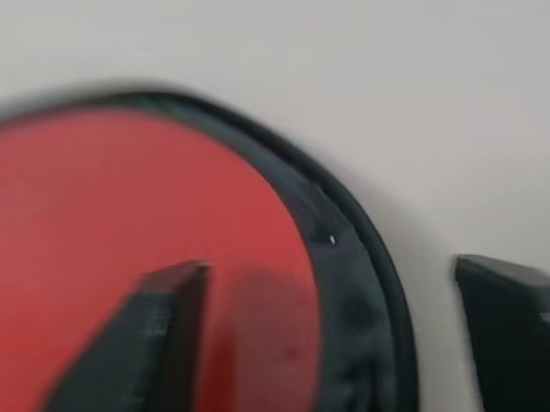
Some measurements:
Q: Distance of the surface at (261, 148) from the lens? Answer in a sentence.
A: In camera coordinates, the surface at (261, 148) has a depth of 6.0 inches.
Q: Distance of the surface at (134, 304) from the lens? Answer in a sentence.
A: In camera coordinates, the surface at (134, 304) has a depth of 3.1 inches.
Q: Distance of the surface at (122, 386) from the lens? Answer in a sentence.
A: In camera coordinates, the surface at (122, 386) has a depth of 2.5 inches.
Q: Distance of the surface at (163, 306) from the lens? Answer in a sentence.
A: In camera coordinates, the surface at (163, 306) has a depth of 3.0 inches.
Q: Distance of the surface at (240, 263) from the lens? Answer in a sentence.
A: In camera coordinates, the surface at (240, 263) has a depth of 4.9 inches.
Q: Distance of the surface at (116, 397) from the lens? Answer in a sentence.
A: In camera coordinates, the surface at (116, 397) has a depth of 2.5 inches.
